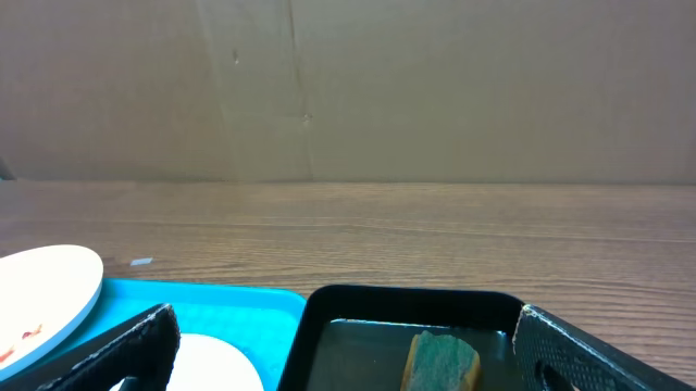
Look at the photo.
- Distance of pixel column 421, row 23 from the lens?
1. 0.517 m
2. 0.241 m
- 1.
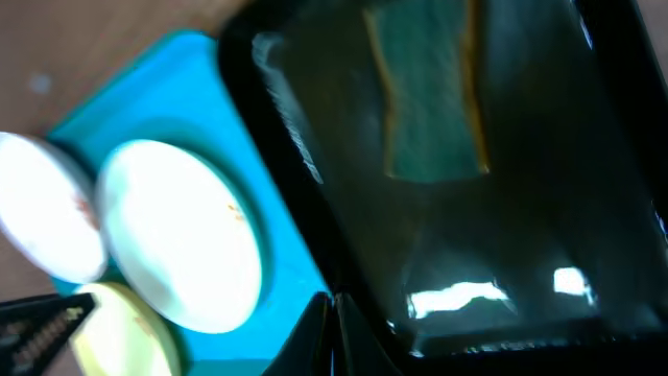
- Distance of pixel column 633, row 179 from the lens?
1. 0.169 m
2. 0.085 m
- 1.
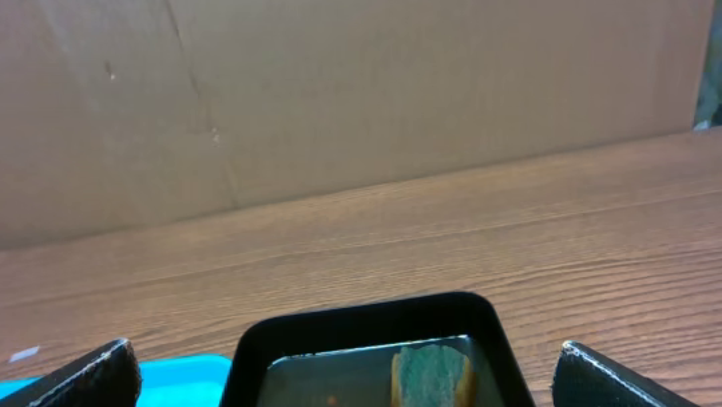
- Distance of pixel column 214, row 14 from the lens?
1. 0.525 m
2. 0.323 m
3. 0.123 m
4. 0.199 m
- 1.
